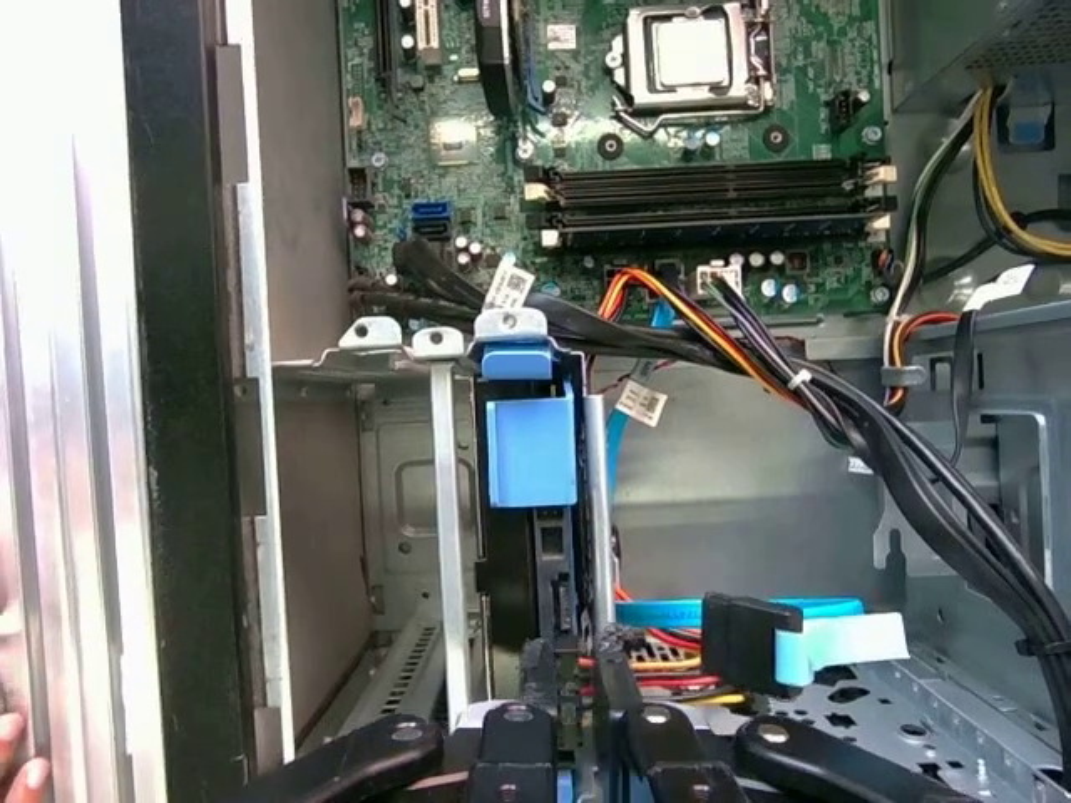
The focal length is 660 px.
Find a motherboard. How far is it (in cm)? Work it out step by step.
Location: (578, 138)
Endpoints: (347, 158), (884, 158)
Apparent size = 884 - 347 = 537 px
Actual size ≈ 24.1 cm
Distance from the camera = focal length · actual size / apparent size = 660 · 24.1 / 537 = 29.6 cm
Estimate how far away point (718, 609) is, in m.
0.12
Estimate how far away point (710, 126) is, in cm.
29.8
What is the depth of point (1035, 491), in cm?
28.0
